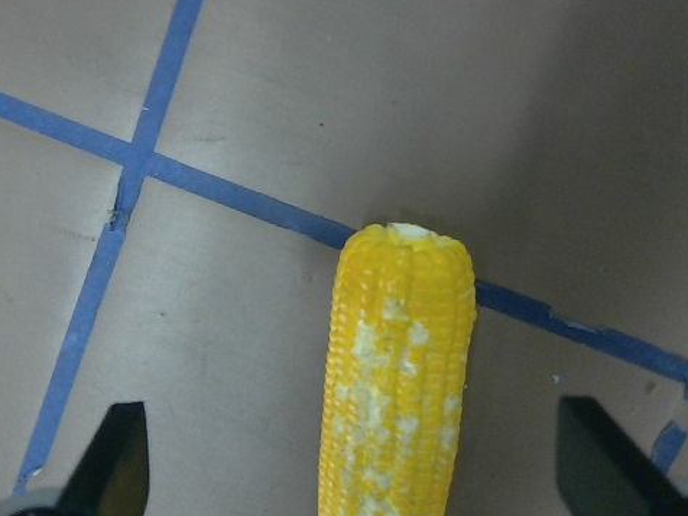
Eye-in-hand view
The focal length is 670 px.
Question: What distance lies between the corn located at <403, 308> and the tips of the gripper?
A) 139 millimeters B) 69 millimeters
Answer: B

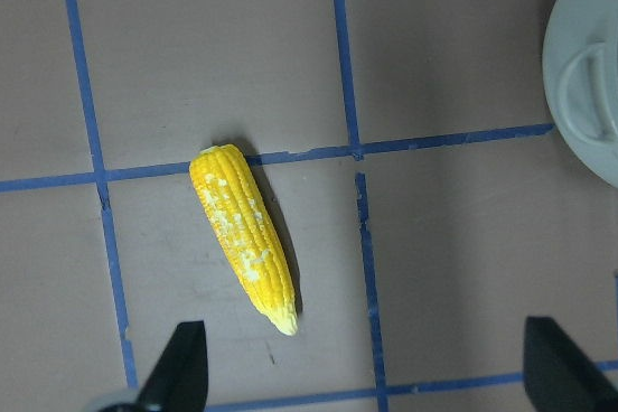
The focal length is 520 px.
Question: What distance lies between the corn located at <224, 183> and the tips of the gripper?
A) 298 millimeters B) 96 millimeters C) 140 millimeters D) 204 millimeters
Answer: A

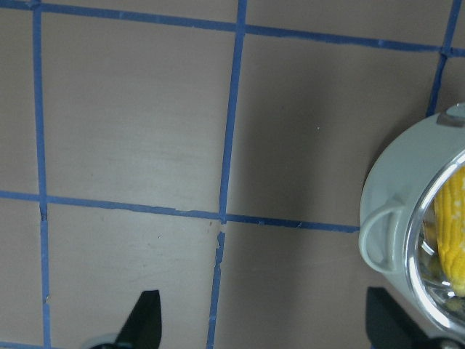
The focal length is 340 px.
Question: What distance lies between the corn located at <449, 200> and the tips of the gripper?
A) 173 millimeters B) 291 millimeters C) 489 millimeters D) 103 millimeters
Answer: B

